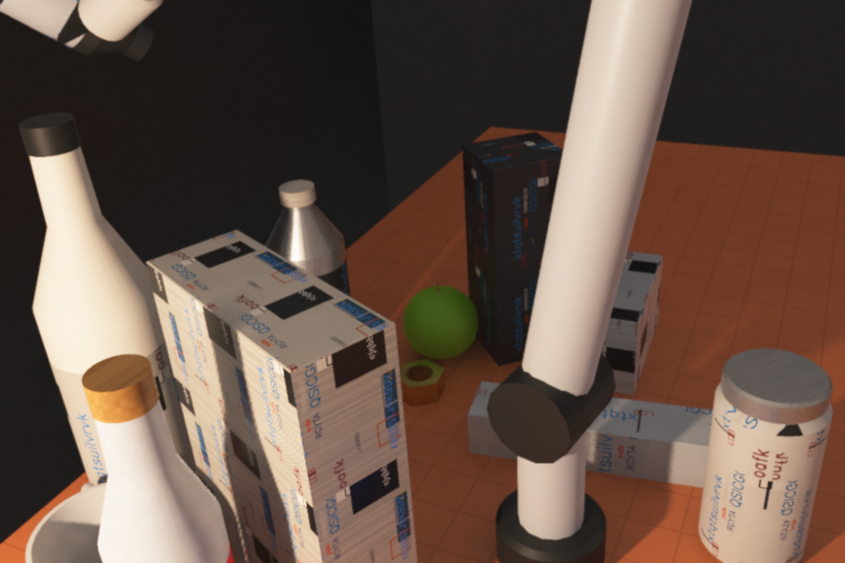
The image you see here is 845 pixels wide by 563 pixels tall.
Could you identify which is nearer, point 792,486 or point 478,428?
point 792,486

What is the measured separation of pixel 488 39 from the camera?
2713 millimetres

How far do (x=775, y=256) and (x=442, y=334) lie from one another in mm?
412

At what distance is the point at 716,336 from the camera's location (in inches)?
30.92

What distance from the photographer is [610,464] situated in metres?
0.63

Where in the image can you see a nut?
[422,383]

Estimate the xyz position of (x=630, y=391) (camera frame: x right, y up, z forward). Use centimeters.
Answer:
(17.6, -9.4, 71.1)

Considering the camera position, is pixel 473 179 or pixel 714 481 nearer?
pixel 714 481

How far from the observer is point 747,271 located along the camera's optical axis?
0.89 meters

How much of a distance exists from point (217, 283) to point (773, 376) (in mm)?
327

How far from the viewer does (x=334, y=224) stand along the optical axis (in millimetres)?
1376

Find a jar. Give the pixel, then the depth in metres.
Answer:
(764, 456), 0.490 metres

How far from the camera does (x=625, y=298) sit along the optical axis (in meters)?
0.71

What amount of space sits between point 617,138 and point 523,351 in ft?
1.32

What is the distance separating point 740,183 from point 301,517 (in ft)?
2.81

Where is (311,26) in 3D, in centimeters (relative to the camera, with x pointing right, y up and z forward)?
(-16.3, 37.3, 122.8)

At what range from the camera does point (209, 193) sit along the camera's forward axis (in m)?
1.08

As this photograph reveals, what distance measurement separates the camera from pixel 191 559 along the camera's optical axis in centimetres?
40.0

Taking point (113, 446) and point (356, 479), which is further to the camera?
point (356, 479)
